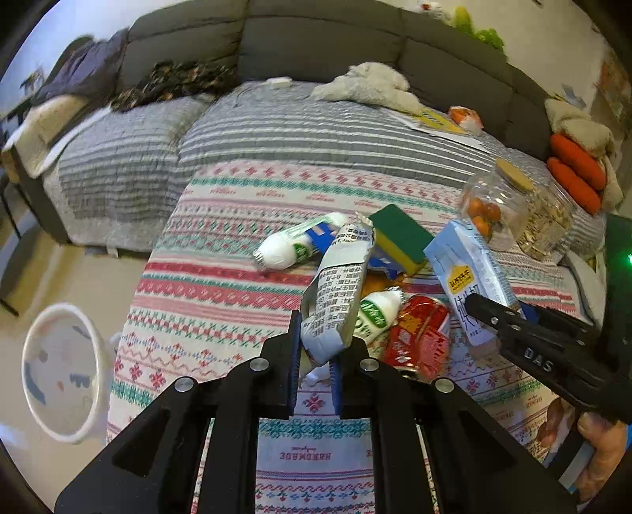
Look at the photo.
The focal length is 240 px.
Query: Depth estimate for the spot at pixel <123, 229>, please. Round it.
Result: 0.48 metres
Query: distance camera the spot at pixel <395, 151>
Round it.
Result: 0.40 metres
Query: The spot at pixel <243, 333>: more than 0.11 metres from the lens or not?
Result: yes
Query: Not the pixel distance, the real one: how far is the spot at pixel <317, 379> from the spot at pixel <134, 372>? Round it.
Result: 0.18 metres
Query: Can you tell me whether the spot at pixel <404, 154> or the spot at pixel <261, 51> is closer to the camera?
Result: the spot at pixel <404, 154>
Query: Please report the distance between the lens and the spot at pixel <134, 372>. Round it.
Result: 0.16 metres
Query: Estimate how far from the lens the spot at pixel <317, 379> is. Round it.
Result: 0.19 metres
